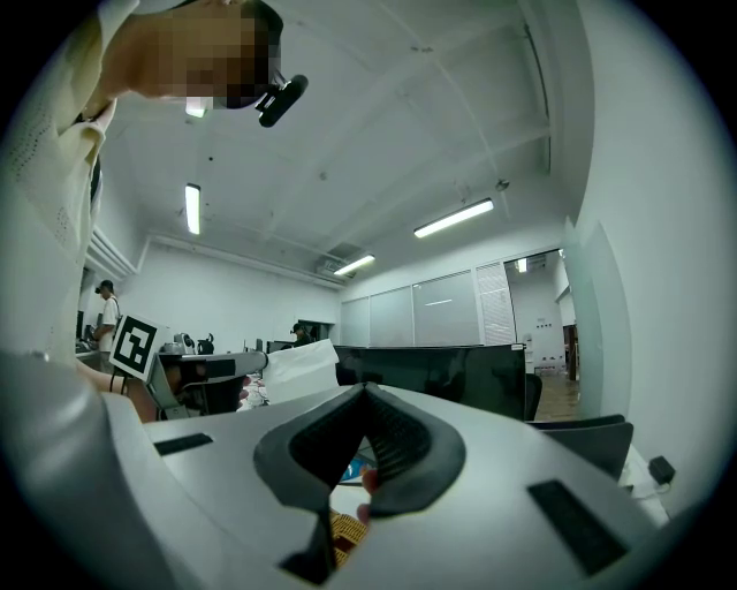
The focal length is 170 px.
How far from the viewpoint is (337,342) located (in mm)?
4734

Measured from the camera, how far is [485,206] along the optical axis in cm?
184.9

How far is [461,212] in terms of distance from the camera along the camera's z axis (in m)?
2.02

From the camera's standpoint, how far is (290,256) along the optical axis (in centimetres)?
417.9

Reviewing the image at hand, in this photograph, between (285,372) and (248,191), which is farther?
(248,191)

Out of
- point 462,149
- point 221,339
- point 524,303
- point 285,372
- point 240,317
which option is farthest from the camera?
point 240,317

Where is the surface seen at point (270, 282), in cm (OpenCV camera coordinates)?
(-235.8, -37.7, 389.4)

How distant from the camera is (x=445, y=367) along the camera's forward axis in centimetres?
38.0

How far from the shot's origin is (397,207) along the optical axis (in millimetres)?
2956

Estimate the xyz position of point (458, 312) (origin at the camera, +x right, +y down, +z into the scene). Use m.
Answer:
(1.495, 0.236, 2.644)

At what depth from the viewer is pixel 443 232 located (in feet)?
10.01

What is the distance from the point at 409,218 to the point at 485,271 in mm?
1746

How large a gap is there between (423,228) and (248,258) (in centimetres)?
353.1

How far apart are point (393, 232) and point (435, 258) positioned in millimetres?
1167

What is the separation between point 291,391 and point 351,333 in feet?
14.06

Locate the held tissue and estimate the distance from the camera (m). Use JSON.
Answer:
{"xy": [303, 369], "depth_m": 0.217}

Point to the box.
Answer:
(342, 532)

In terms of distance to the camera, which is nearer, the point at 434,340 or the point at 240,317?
the point at 434,340

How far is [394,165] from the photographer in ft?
6.97
